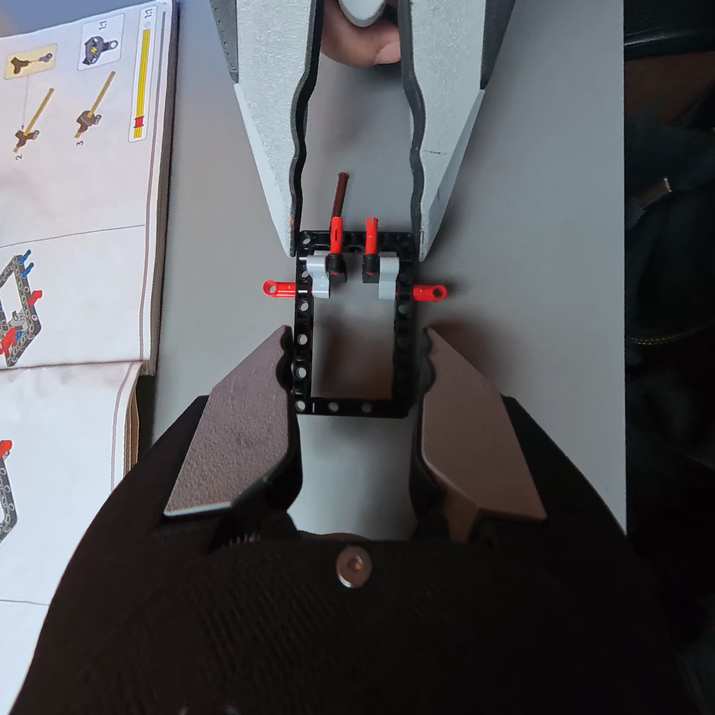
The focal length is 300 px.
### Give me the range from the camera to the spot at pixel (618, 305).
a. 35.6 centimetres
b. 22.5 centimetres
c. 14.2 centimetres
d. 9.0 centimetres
c.

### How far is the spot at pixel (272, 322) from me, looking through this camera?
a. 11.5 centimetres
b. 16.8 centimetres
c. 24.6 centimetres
b.

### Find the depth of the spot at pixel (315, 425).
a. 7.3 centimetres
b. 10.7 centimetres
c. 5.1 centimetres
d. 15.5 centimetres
d.

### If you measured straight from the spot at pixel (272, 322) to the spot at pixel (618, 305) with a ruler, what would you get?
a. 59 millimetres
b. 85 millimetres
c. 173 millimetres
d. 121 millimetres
c.

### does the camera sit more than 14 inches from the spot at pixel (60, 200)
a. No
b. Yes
a.

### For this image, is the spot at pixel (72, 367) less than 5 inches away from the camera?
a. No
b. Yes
a.

